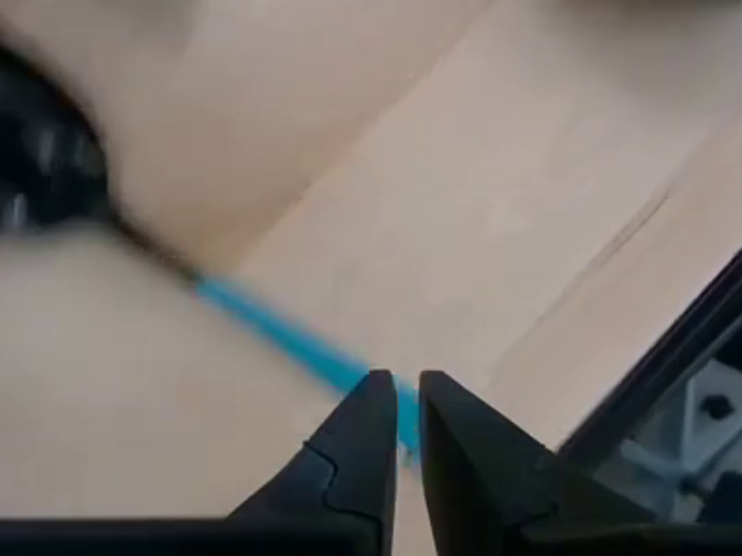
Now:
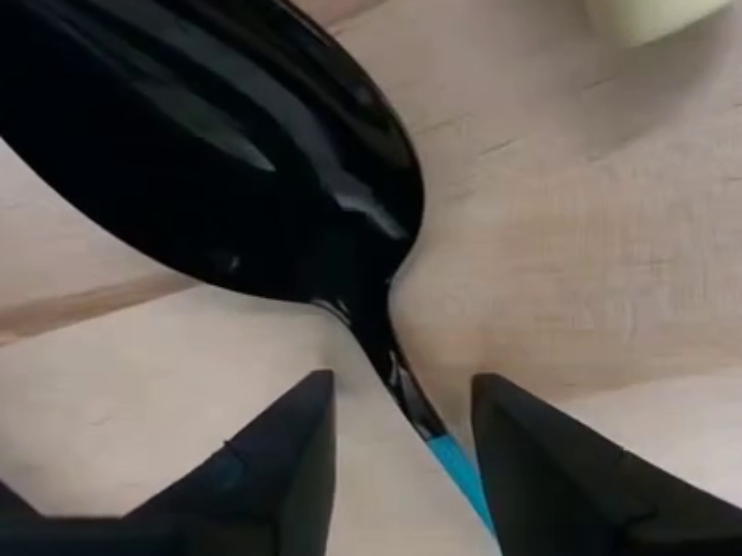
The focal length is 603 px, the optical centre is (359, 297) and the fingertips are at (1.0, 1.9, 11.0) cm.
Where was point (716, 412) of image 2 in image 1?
[352, 198]
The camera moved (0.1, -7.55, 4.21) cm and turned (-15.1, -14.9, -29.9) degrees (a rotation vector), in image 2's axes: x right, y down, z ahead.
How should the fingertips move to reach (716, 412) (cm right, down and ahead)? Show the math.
In image 1: (352, 198)
Lens distortion: small
With the camera's turn undone = (352, 198) rotated by (15.1, 14.9, 29.9) degrees = (614, 77)
Disparity in y = 77 - 412 = -335 px
Pixels from centre = 77 - 297 = -220 px
Depth = (focal length * move down - pixels from centre * move ahead) / disparity = (603 * (-7.55) - (-220) * 4.21) / (-335) = (-4552.65 - (-926.2)) / (-335) = -3626.45 / (-335) = 10.8 cm
Right of the camera = (x - centre x) * depth / focal length = (716 - 359) * 10.8 / 603 = 6.4 cm
Down from the camera = (y - centre y) * depth / focal length = (412 - 297) * 10.8 / 603 = 2.1 cm
Offset = (right, down, depth) - fingertips = (6.4, 2.1, 10.8) - (1.0, 1.9, 11.0) = (5.4, 0.2, -0.2) cm
Between the fingers? no
